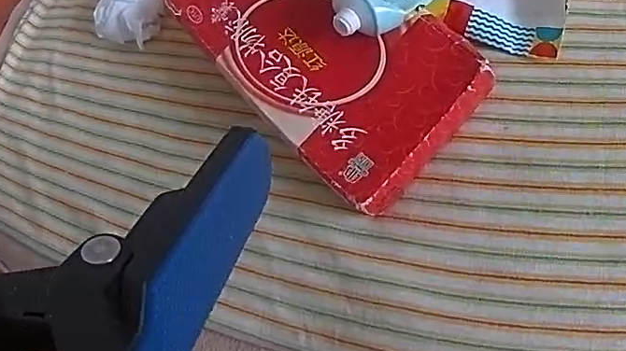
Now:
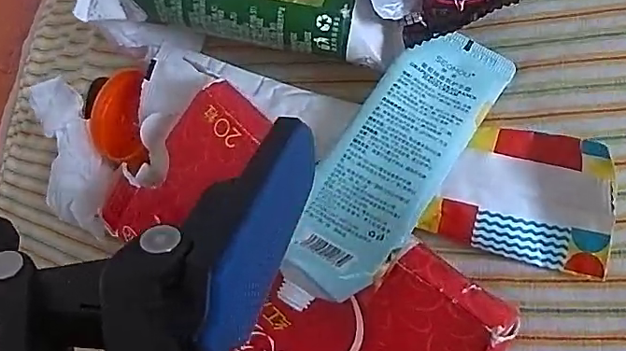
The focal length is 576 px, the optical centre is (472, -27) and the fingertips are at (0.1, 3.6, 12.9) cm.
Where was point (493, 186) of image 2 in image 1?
out of view
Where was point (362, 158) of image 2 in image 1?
out of view
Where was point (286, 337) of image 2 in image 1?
[319, 75]
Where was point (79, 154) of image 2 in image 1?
out of view
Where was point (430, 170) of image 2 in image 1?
out of view
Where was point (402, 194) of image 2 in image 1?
out of view
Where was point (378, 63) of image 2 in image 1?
out of view
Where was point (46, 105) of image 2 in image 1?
out of view
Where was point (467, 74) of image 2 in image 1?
out of view
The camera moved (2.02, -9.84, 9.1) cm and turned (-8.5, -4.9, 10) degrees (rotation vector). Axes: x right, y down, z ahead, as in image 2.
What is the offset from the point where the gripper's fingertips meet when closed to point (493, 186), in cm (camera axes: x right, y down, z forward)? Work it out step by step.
Same point in image 1: out of view, so can't triangulate
Depth ≈ 17.1 cm
Right of the camera ≈ 0.7 cm
Down from the camera ≈ 6.6 cm
From the fingertips = (right, down, depth) − fingertips = (0.7, 6.6, 17.1) − (0.1, 3.6, 12.9) = (0.6, 3.0, 4.2) cm
Between the fingers? no
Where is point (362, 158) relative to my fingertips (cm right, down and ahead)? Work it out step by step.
Same point in image 1: out of view, so can't triangulate
Depth ≈ 16.7 cm
Right of the camera ≈ -3.4 cm
Down from the camera ≈ 5.6 cm
From the fingertips = (right, down, depth) − fingertips = (-3.4, 5.6, 16.7) − (0.1, 3.6, 12.9) = (-3.5, 2.0, 3.8) cm
Between the fingers? no
